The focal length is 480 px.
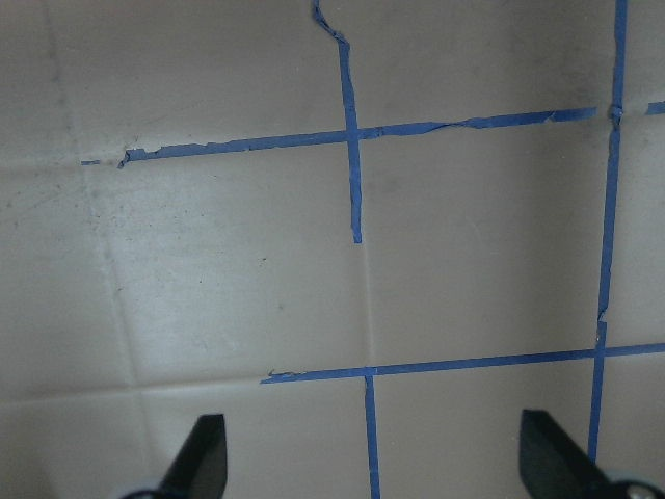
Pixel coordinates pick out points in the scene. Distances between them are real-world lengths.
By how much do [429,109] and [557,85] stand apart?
11.4 centimetres

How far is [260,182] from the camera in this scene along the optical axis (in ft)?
1.482

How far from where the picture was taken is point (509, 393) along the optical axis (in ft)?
1.677

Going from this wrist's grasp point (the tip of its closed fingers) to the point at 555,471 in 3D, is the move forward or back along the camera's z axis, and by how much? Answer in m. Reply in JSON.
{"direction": "back", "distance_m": 0.038}

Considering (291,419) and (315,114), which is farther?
(291,419)

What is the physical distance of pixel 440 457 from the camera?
53.2 cm

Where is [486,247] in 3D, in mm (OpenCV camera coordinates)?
(147, -2, 468)

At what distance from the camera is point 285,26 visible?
1.362 feet

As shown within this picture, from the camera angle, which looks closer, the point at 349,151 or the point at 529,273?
the point at 349,151

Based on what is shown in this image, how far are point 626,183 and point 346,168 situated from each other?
0.262 m

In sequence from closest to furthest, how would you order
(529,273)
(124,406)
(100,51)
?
(100,51) < (529,273) < (124,406)

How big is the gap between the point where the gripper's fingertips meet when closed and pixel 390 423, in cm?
38.6

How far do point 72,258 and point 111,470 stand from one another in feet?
0.811

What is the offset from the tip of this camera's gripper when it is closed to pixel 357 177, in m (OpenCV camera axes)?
(0.010, -0.125, 0.290)

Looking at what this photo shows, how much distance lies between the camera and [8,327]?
1.611ft

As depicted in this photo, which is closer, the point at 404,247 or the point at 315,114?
the point at 315,114

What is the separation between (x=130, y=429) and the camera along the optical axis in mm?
523

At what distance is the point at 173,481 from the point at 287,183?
36.0cm

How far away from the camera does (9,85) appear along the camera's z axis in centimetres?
42.9

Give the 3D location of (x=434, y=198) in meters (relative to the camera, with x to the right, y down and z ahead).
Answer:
(0.094, -0.049, 0.455)

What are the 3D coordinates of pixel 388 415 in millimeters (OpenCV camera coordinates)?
(57, 178, 518)

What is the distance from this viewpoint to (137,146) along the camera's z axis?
0.443 metres

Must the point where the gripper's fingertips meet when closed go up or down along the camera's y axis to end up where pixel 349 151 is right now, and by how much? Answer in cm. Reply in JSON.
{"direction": "up", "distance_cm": 14.8}

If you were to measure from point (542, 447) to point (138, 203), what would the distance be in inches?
16.46

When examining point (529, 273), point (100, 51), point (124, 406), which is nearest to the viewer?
point (100, 51)

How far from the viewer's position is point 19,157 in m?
0.445

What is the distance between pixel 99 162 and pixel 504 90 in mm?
374
